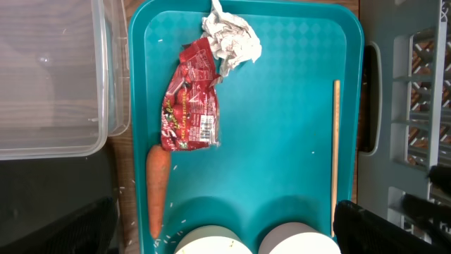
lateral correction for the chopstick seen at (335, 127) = right
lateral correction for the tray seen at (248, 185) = right
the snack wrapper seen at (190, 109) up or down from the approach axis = down
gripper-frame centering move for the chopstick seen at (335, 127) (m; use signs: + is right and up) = 0.159, -0.073
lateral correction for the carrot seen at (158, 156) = left
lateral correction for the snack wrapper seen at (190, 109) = left
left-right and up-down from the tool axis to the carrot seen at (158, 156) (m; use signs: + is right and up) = -0.081, -0.081
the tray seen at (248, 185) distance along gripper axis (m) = 0.187
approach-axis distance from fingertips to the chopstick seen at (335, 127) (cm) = 22.8
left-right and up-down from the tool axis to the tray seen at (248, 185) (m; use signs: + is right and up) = 0.032, -0.146
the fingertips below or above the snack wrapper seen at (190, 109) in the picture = below
